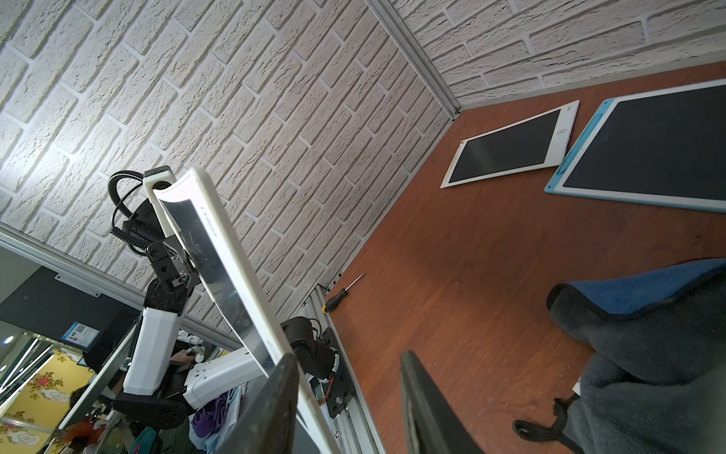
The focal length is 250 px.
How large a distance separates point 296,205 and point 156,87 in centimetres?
44.8

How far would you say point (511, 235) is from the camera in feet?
1.427

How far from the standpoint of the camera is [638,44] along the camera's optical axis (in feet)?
1.278

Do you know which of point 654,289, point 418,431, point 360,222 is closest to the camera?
point 418,431

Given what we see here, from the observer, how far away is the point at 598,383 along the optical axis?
242 millimetres

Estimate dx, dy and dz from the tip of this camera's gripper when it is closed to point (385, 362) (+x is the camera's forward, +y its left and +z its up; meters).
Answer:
(0.396, -0.061, -0.198)

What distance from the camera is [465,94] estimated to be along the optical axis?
0.762 m

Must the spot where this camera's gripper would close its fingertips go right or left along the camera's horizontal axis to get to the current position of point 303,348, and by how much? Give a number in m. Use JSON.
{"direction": "left", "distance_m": 0.107}

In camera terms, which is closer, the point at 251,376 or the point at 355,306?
the point at 251,376

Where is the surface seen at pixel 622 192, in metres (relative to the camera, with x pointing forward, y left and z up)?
(0.342, -0.362, 0.040)

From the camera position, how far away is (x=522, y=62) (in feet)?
1.778

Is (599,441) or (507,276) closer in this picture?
(599,441)

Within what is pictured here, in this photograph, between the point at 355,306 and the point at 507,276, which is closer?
the point at 507,276

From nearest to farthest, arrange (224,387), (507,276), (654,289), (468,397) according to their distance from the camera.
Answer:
(654,289), (468,397), (507,276), (224,387)

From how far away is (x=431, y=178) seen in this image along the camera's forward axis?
71.8 cm

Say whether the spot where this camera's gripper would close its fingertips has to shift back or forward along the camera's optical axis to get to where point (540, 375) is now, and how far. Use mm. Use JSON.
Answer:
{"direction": "forward", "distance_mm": 209}

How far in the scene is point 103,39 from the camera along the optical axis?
1.940 ft

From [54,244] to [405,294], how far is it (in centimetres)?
89.9

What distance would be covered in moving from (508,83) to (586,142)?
269 millimetres

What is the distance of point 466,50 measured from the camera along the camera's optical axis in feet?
2.083

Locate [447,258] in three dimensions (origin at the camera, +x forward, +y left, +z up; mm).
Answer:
(514, -190, -64)

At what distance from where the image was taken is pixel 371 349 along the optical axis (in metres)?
0.538

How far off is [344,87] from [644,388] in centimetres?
81.3

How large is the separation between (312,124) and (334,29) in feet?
0.826

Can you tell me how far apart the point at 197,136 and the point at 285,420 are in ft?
2.587

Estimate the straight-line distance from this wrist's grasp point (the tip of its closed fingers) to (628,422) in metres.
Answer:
0.293

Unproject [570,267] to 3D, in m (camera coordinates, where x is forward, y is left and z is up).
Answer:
(0.342, -0.292, -0.054)
